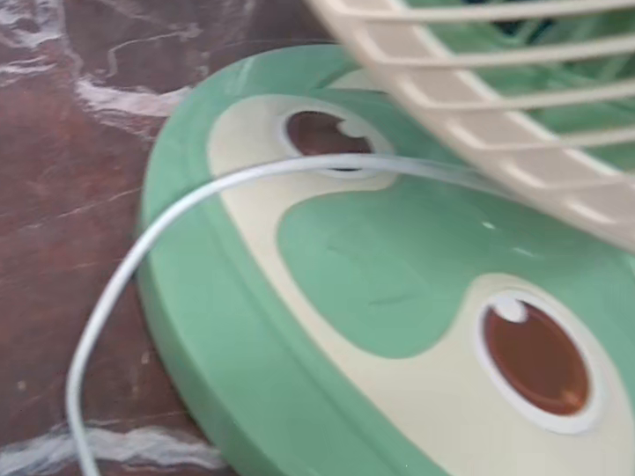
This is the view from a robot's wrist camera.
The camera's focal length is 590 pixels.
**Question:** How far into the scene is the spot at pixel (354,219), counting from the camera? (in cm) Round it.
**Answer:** about 22 cm

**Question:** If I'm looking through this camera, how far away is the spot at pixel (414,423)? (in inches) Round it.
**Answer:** about 7 in

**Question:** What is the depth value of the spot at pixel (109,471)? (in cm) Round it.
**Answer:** about 17 cm

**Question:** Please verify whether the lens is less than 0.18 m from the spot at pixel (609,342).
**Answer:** no

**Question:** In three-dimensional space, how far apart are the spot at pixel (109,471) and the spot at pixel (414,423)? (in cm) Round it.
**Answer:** about 9 cm

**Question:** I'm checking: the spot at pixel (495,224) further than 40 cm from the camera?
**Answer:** no

